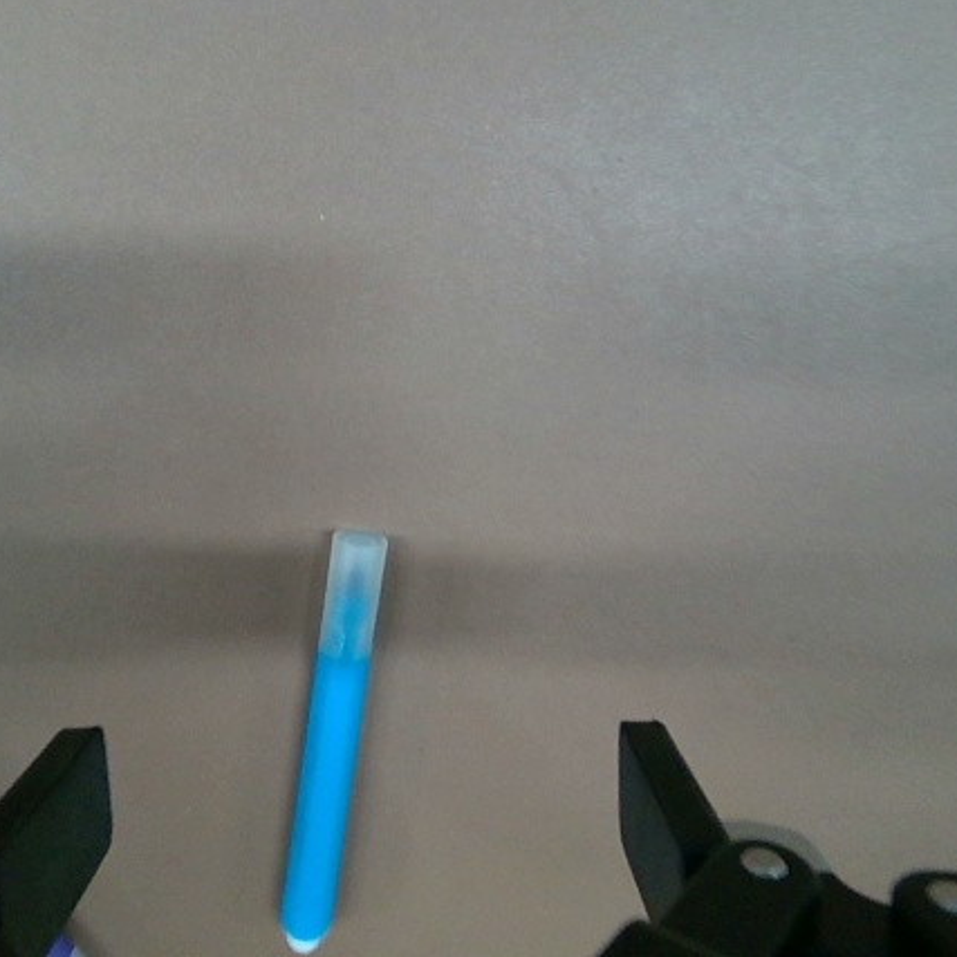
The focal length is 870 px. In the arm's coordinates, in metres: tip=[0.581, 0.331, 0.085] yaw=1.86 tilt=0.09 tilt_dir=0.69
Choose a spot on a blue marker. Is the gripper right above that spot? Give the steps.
Blue marker: at (359, 552)
Going straight down, the gripper lands at: (370, 582)
Gap right in the image ≈ -0.003 m
Gap up in the image ≈ 0.008 m
Image right, in the arm's axes = (cos(yaw), sin(yaw)) = (cos(1.86), sin(1.86)) = (-0.285, 0.958)
Image up, in the arm's axes = (-sin(yaw), cos(yaw)) = (-0.958, -0.285)
Move = gap right × image right + gap up × image up = -0.003 × (-0.285, 0.958) + 0.008 × (-0.958, -0.285) = (-0.007, -0.005) m
Target = tip + move = (0.581, 0.331) + (-0.007, -0.005) = (0.574, 0.326) m
Distance to move = √((-0.007)² + (-0.005)²) = 0.009 m
Lined up (within 0.02 m)? 0.009 < 0.02, so yes
